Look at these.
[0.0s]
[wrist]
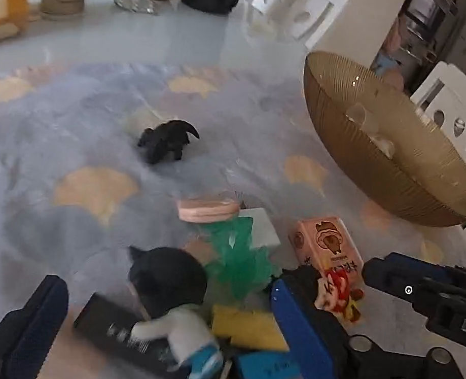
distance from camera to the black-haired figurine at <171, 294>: 5.2 inches.
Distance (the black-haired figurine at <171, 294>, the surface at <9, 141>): 6.3 inches.
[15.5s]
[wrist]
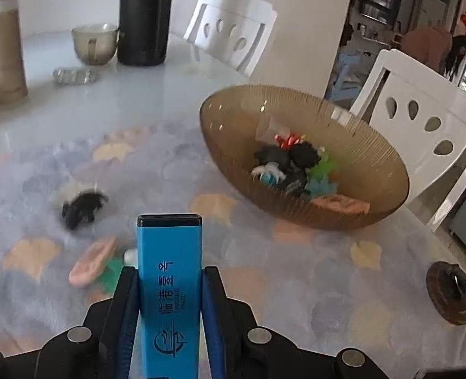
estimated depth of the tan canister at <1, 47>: 13.2 inches.
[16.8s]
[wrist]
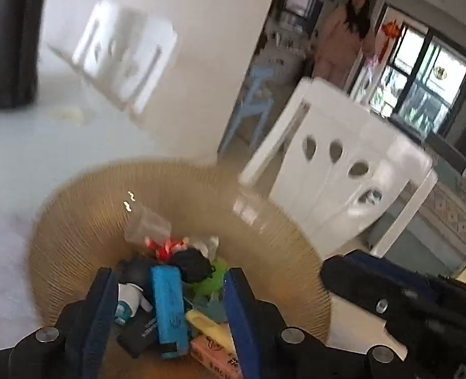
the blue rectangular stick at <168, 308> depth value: 8.0 inches.
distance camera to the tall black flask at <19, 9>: 12.3 inches.
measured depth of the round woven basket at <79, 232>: 9.5 inches.
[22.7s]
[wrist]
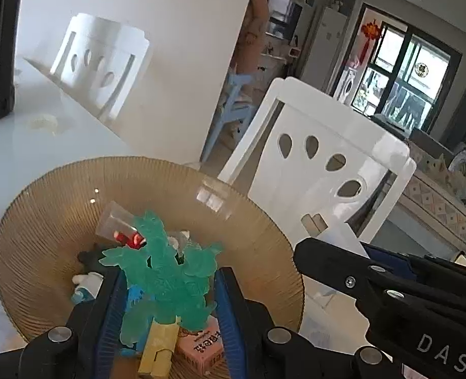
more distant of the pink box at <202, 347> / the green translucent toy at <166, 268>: The pink box.
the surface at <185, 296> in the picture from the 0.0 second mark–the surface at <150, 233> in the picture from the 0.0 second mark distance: 2.3 inches.
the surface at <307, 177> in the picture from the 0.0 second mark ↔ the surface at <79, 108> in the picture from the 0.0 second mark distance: 8.1 inches.
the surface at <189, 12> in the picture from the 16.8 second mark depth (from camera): 42.4 inches.
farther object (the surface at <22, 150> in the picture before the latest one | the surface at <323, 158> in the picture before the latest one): The surface at <323, 158> in the picture before the latest one.
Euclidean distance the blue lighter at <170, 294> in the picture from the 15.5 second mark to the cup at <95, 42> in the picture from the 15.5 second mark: 22.7 inches.
